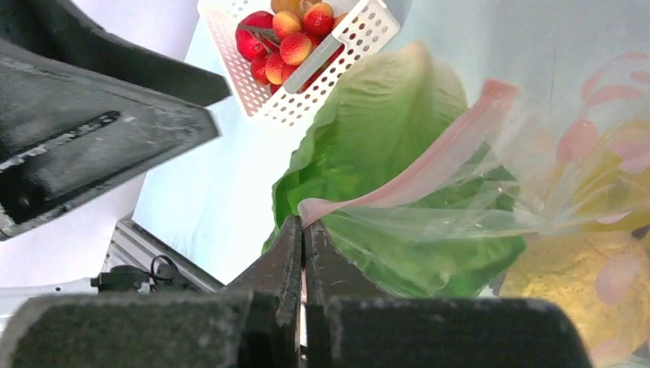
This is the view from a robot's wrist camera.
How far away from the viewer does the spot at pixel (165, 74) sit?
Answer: 9.1 inches
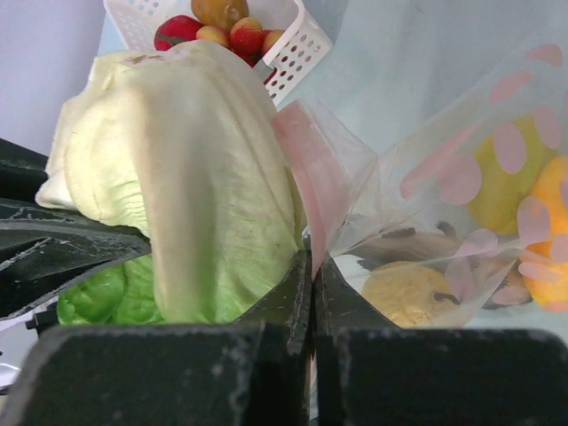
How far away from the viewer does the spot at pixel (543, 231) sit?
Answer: 11.8 inches
